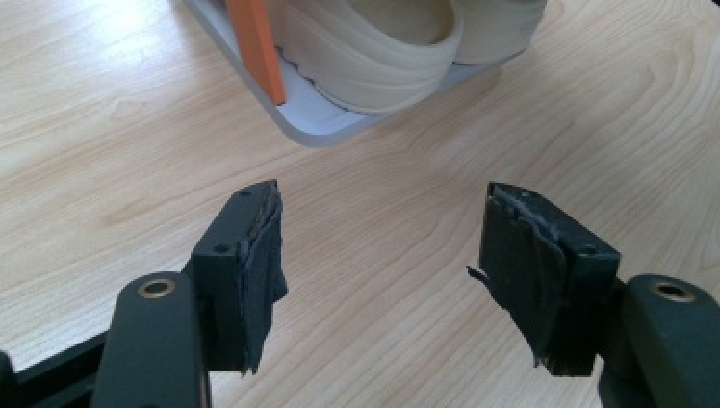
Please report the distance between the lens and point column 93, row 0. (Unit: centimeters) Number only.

25.6

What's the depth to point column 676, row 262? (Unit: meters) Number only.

0.284

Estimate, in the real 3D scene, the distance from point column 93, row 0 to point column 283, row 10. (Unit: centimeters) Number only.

12.8

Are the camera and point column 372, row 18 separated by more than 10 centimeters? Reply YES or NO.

YES.

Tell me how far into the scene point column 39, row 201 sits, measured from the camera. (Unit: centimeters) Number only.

19.0

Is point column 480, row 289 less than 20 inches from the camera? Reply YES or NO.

YES.

